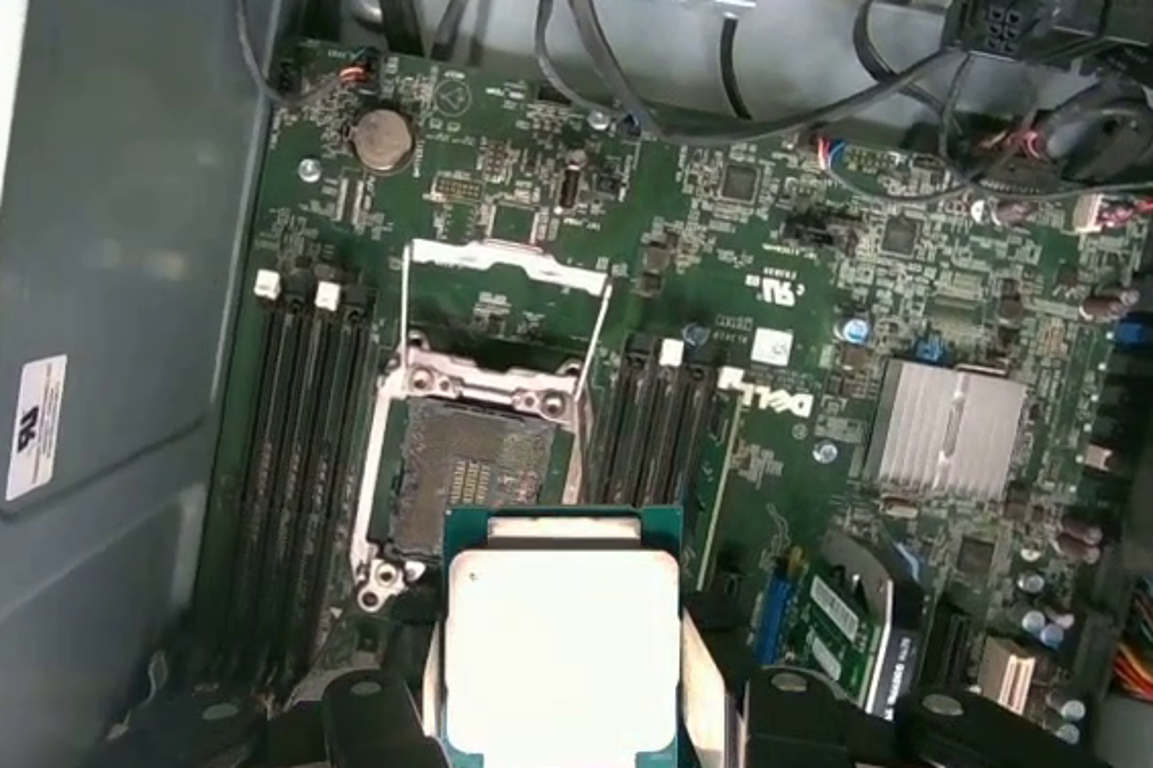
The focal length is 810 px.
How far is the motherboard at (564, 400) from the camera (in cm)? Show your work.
Physical size: about 31.3 cm
Edge pixels: (233, 354), (1106, 476)
Size in the image = sqrt((1106 - 233)^2 + (476 - 354)^2) = 881 px
Distance from the camera = focal length * physical size / size in the image = 810 * 31.3 / 881 = 28.8 cm
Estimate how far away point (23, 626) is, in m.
0.189
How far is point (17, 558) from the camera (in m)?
0.180
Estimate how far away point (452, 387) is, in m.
0.282
